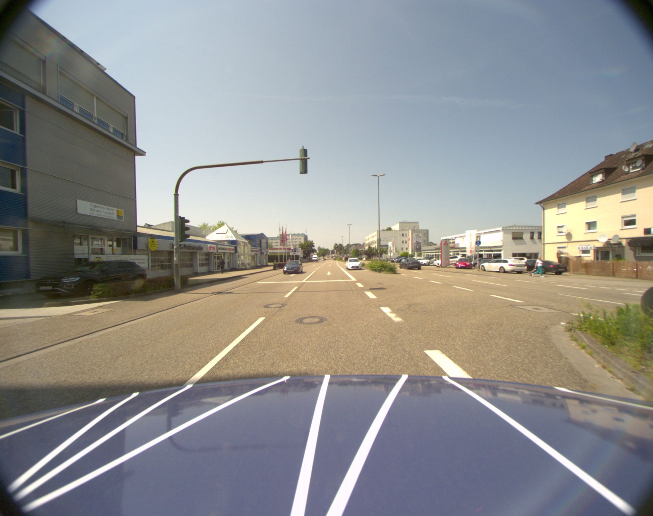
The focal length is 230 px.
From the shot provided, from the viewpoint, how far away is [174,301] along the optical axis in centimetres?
911

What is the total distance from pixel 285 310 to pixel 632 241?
114 ft

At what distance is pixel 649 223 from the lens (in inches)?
853

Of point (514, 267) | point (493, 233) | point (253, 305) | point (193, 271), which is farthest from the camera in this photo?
point (493, 233)

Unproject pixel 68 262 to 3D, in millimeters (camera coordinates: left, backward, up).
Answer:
(14636, -12945, -112)

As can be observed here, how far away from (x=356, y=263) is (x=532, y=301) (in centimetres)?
2003

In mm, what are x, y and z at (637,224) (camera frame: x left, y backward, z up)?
(-30437, -22540, 3525)

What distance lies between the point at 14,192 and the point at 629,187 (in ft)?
155

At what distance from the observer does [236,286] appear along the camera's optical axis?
46.2ft

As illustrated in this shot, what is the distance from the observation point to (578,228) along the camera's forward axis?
92.1ft

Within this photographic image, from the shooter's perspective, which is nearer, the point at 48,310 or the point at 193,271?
the point at 48,310

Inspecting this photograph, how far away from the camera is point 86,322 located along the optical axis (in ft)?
20.2

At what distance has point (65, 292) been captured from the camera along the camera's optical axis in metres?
9.46

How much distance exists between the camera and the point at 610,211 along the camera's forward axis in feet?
81.1

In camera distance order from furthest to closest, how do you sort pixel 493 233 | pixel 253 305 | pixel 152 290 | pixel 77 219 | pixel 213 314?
pixel 493 233
pixel 77 219
pixel 152 290
pixel 253 305
pixel 213 314

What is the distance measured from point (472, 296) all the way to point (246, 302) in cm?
916

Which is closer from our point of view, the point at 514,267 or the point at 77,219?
the point at 77,219

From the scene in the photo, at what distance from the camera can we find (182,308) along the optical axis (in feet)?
26.7

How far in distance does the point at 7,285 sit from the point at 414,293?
64.0 ft

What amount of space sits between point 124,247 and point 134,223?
1.98 metres

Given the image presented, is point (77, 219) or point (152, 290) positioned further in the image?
point (77, 219)

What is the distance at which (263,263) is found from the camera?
51.6 meters

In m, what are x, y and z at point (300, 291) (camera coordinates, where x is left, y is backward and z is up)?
(1.39, -11.72, -1.56)
